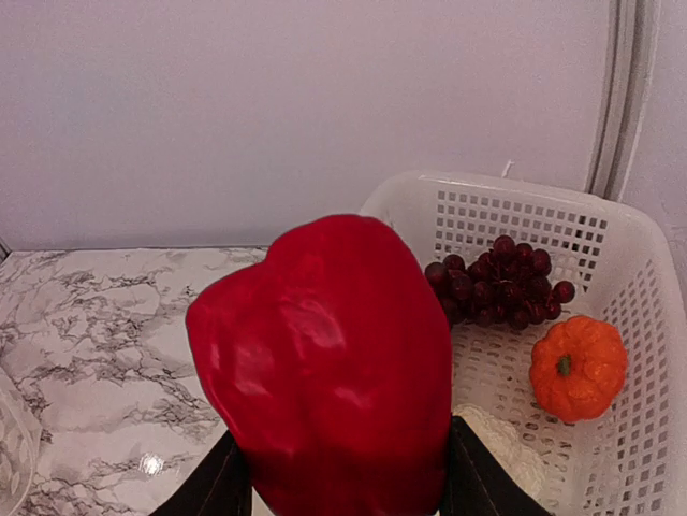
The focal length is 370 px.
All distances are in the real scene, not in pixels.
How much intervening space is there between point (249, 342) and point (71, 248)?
2.432ft

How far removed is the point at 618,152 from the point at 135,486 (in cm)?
56.0

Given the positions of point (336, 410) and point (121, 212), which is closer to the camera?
point (336, 410)

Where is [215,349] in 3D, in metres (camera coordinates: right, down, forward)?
(-0.027, 0.021, 0.079)

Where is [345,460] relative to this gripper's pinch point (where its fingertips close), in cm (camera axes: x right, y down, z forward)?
(0.1, -0.5, -1.8)

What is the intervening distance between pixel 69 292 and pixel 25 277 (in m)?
0.20

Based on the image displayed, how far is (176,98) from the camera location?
0.37 m

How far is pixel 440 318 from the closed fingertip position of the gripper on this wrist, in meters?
0.04

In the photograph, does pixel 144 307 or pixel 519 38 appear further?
pixel 144 307

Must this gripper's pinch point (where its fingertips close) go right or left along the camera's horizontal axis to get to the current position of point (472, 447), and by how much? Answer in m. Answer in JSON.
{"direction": "right", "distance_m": 0.031}

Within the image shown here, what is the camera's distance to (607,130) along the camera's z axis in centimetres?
27.8

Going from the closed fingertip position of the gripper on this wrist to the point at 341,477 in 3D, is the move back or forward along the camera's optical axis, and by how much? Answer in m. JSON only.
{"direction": "back", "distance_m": 0.018}

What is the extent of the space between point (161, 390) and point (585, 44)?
53.1cm

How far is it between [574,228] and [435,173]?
14.0cm

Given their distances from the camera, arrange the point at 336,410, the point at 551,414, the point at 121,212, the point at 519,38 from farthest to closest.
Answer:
the point at 121,212, the point at 519,38, the point at 551,414, the point at 336,410

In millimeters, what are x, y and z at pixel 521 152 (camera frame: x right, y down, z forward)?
(189, -104, 334)

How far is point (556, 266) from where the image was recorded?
1.008ft

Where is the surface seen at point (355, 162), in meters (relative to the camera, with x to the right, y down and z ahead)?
(0.022, -0.098, 0.387)

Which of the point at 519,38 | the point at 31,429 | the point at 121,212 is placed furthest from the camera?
the point at 121,212

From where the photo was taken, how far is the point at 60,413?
327 millimetres

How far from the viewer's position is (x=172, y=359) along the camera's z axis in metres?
0.36

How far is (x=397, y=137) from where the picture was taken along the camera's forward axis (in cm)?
35.6

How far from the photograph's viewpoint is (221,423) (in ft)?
0.99

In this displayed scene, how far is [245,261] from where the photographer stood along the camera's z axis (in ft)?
1.50

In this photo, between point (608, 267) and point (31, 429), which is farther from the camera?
point (31, 429)

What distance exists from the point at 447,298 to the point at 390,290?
0.716 feet

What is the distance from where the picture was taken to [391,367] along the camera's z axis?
0.08m
